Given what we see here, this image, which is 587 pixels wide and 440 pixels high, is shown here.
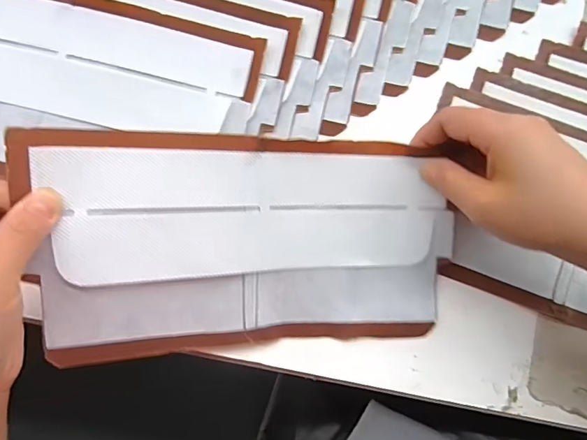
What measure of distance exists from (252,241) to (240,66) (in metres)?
0.115

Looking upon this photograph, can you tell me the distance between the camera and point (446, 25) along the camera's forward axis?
0.963 ft

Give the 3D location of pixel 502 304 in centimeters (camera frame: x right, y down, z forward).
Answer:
(13.9, 5.6, 28.2)

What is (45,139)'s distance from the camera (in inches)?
8.47

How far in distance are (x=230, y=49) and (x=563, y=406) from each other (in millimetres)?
316

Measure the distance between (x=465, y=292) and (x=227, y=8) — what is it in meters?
0.243

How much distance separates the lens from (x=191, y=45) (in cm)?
28.3

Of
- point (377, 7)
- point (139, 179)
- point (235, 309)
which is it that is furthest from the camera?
point (377, 7)

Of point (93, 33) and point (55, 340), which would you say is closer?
point (55, 340)

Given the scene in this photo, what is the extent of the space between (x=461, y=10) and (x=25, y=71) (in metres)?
0.288

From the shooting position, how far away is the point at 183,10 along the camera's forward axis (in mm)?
282

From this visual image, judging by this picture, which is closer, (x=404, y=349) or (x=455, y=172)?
(x=455, y=172)

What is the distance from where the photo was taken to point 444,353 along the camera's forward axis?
0.278 meters

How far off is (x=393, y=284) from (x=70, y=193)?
193 millimetres

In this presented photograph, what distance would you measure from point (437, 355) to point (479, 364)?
29 millimetres

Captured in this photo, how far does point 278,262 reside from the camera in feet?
0.861

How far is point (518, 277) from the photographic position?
0.286 metres

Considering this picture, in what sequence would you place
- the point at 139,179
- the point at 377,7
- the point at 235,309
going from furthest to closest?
the point at 377,7
the point at 235,309
the point at 139,179

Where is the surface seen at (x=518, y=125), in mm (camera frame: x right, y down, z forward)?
(111, -47, 210)

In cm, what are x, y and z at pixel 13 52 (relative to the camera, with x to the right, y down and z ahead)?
(-17.5, -10.5, 28.0)

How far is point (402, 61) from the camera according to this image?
292mm

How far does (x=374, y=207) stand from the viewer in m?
0.272

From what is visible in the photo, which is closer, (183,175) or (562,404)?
(183,175)
